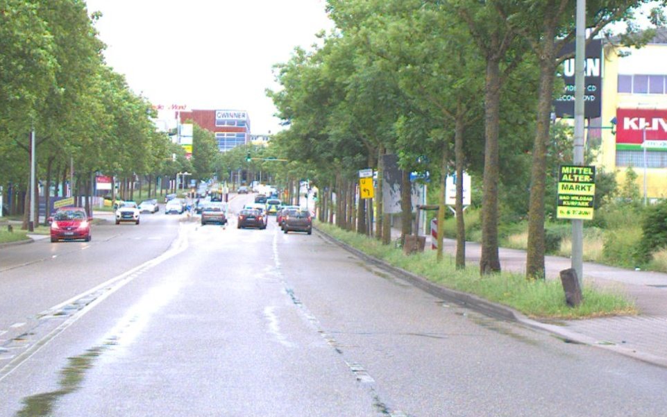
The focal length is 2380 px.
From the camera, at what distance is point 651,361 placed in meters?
25.9

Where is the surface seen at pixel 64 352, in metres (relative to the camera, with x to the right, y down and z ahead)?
(-2.75, 1.46, 24.26)

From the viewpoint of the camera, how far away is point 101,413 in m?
17.4

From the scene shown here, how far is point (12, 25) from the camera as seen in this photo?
209ft

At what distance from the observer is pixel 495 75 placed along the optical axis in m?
57.3

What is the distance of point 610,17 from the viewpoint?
41826 millimetres

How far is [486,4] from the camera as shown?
4427 cm

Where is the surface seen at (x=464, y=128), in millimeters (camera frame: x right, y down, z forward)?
(3154, -1930, 57519)

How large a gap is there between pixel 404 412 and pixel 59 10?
1896 inches

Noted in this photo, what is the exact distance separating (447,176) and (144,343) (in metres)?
43.9

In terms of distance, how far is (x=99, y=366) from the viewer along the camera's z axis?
22207 millimetres

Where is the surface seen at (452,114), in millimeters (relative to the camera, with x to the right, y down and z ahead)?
(3220, -2533, 64534)

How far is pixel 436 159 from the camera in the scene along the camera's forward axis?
6929cm

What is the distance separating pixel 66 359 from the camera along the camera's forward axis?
23079 mm

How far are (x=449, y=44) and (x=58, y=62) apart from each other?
15.8 meters
